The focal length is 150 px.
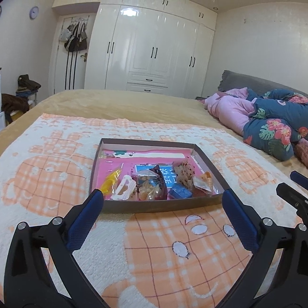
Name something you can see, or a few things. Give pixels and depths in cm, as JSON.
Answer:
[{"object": "yellow clip", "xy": [109, 181], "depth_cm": 27.8}, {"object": "white clip", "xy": [124, 187], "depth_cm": 27.2}, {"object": "shallow brown box", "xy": [159, 205], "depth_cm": 25.4}]

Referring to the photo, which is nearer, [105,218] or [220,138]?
[105,218]

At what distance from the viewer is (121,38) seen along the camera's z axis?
1915mm

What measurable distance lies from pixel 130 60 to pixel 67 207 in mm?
2654

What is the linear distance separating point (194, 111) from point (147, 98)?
17.90 inches

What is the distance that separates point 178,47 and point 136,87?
1.145 meters

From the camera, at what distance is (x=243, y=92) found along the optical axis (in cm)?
140.4

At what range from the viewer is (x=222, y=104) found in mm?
946

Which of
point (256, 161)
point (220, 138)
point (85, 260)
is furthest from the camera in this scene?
point (220, 138)

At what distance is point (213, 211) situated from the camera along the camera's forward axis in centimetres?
28.3

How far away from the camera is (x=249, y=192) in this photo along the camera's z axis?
0.339m

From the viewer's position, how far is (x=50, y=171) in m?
0.286

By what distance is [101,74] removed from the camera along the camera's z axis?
7.231 feet

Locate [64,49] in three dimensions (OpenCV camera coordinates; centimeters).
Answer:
(-192.4, -217.7, 204.1)

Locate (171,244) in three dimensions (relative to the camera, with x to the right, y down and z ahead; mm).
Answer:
(27, 148, 205)

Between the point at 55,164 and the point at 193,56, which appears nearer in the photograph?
the point at 55,164

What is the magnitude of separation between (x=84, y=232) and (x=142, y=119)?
2.260ft

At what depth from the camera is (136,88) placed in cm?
250.9
